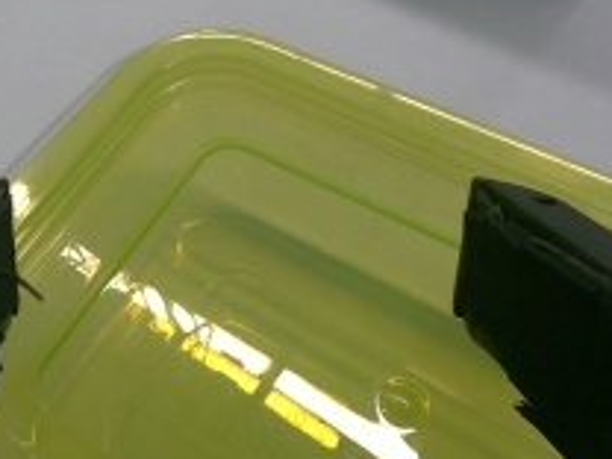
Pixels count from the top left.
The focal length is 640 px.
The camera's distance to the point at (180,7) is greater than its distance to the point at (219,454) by 2.7 inches.
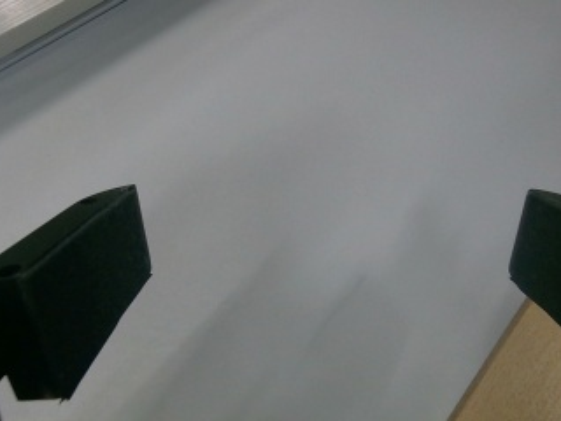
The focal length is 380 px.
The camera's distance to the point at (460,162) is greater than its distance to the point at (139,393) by 1.3 inches.
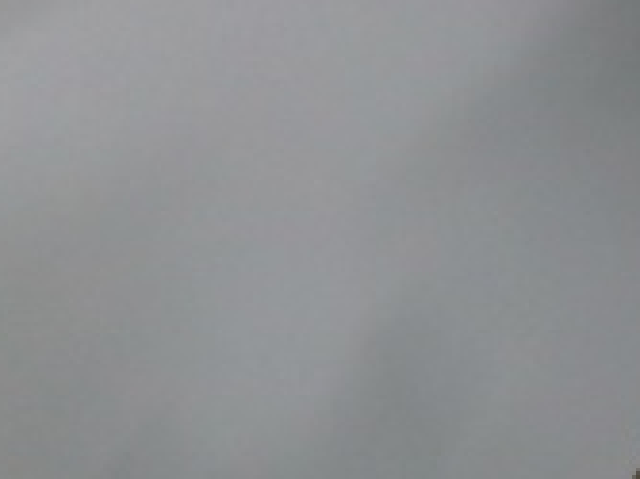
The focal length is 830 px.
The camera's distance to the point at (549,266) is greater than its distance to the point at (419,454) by 1.3 inches.
